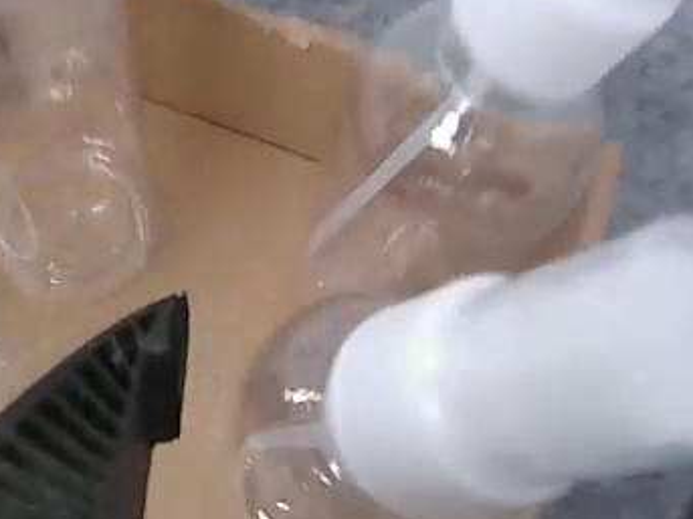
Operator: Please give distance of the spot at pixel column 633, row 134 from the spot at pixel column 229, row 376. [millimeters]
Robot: About 139mm.
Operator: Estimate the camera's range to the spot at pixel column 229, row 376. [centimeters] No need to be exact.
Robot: It's 24cm away.
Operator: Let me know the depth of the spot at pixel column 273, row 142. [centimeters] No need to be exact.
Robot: Its depth is about 26cm.
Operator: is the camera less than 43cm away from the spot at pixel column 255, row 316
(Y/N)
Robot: Y
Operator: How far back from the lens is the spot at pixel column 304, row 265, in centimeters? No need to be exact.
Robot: Approximately 25cm.
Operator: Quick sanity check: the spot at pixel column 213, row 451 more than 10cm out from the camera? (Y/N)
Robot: Y
